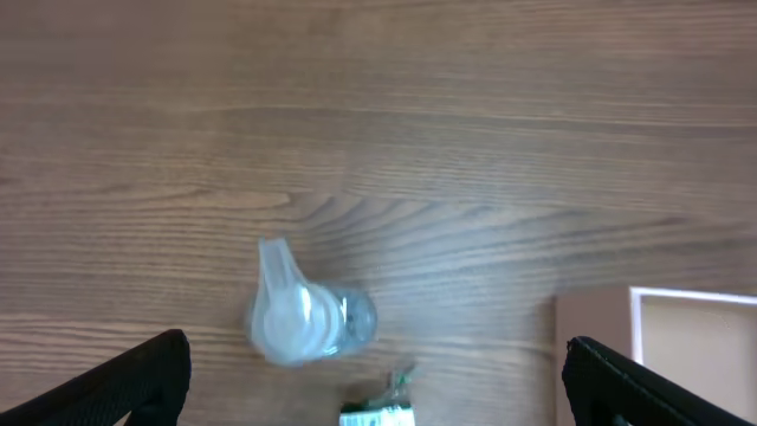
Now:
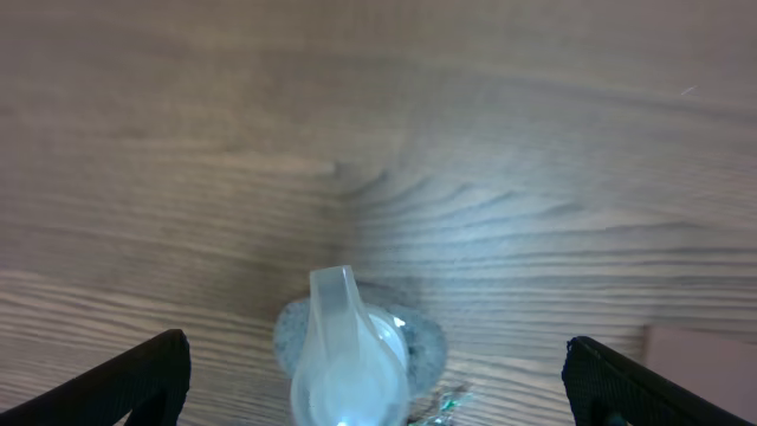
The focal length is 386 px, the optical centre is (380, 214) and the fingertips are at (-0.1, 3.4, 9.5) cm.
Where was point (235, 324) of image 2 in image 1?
[216, 336]
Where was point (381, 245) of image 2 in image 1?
[333, 256]
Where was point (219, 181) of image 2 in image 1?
[195, 219]
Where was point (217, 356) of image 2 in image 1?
[203, 366]
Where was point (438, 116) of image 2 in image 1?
[368, 149]
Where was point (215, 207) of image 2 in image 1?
[193, 240]
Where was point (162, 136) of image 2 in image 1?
[145, 187]
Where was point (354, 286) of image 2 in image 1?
[287, 253]
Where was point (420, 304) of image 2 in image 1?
[369, 301]
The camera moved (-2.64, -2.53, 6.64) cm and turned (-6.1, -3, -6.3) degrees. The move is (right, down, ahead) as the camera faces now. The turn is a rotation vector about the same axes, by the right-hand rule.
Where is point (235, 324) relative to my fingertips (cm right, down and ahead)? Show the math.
In image 1: (216, 336)
Lens distortion: small
With the camera's turn undone = (216, 336) rotated by (6.1, 3, 6.3) degrees = (233, 274)
Shift in y = 274 - 324 = -50 px
Pixels from centre = 274 - 214 = 60 px
Depth = (focal length * move down - pixels from centre * move ahead) / shift = (386 * (-2.53) - 60 * 6.64) / (-50) = (-976.58 - 398.4) / (-50) = -1374.98 / (-50) = 27.5 cm
Right of the camera = (x - centre x) * depth / focal length = (235 - 380) * 27.5 / 386 = -10.3 cm
Down from the camera = (y - centre y) * depth / focal length = (324 - 214) * 27.5 / 386 = 7.8 cm
From the fingertips = (right, down, depth) - fingertips = (-10.3, 7.8, 27.5) - (-0.1, 3.4, 9.5) = (-10.2, 4.4, 18.0) cm
Between the fingers? no
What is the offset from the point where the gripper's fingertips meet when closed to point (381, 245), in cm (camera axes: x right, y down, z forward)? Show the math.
In image 1: (333, 256)
Lens distortion: small
With the camera's turn undone = (333, 256) rotated by (6.1, 3, 6.3) degrees = (352, 210)
Shift in y = 210 - 245 = -35 px
Pixels from centre = 210 - 214 = -4 px
Depth = (focal length * move down - pixels from centre * move ahead) / shift = (386 * (-2.53) - (-4) * 6.64) / (-35) = (-976.58 - (-26.56)) / (-35) = -950.02 / (-35) = 27.1 cm
Right of the camera = (x - centre x) * depth / focal length = (381 - 380) * 27.1 / 386 = 0.1 cm
Down from the camera = (y - centre y) * depth / focal length = (245 - 214) * 27.1 / 386 = 2.2 cm
From the fingertips = (right, down, depth) - fingertips = (0.1, 2.2, 27.1) - (-0.1, 3.4, 9.5) = (0.2, -1.2, 17.6) cm
Between the fingers? no
